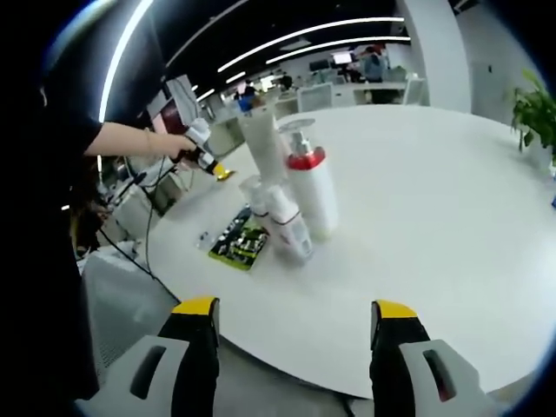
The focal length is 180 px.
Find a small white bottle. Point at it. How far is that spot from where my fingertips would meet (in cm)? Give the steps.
Where the fingertips would meet: at (304, 289), depth: about 12.8 cm
Small white bottle: at (288, 223), depth: about 19.6 cm
Ahead = object depth - fingertip depth = 19.6 - 12.8 = 6.8 cm
Right of the fingertips: about -1.1 cm
Down from the fingertips: about -4.6 cm
Distance = sqrt(ahead^2 + right^2 + down^2) = sqrt(6.8^2 + (-1.1)^2 + (-4.6)^2) = 8.3 cm
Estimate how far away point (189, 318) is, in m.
0.08
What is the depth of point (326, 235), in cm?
25.4
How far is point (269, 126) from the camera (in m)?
0.18
